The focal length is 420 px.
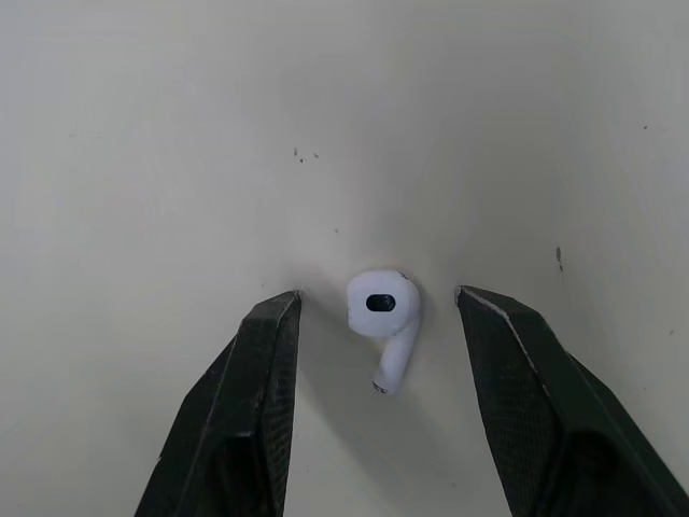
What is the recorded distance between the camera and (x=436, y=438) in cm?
11.0

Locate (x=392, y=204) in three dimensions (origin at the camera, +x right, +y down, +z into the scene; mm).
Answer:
(11, -13, 100)

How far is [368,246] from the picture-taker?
103 mm

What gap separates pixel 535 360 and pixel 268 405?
43mm

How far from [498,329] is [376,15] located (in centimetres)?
7.2

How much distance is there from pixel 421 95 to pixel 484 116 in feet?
0.051

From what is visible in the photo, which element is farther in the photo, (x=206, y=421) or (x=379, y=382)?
(x=379, y=382)

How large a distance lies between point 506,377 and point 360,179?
0.054 meters

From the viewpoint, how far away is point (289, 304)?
0.300 feet

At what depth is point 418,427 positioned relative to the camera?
110 mm

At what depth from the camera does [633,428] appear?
0.062m

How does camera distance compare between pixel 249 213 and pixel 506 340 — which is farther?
pixel 249 213

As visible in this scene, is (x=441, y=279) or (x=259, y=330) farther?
(x=441, y=279)

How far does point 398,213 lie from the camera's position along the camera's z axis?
10.1 centimetres

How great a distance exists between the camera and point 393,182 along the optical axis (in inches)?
3.91

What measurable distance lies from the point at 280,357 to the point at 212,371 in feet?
0.039

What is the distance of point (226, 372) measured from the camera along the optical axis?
0.068 meters

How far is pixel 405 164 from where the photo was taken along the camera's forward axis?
0.098 metres

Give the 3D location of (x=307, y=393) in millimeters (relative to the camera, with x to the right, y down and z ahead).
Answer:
(-10, 35, 110)

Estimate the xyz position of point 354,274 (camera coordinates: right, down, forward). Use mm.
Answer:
(2, 3, 104)

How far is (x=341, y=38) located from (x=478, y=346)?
7.5cm
